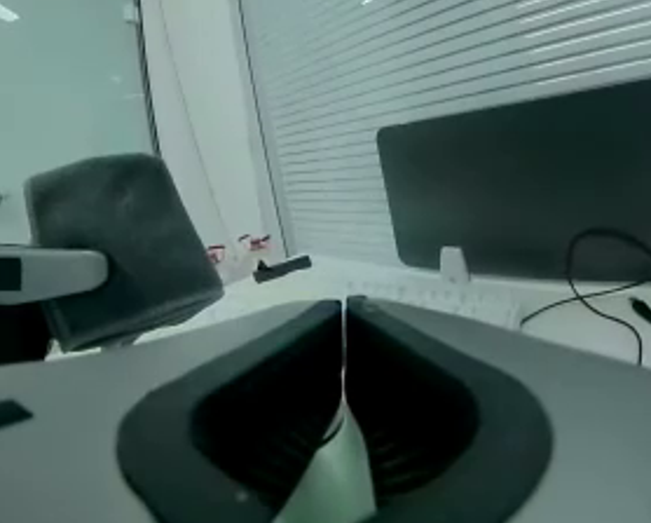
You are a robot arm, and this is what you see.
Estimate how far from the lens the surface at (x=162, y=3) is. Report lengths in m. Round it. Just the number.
1.50
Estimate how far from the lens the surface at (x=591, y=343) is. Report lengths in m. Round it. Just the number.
0.34
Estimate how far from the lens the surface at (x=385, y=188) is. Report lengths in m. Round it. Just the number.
0.62
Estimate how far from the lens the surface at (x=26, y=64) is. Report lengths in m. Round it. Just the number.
1.09
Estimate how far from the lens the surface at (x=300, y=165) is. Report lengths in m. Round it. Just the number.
0.76
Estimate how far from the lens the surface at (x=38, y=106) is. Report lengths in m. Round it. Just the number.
1.17
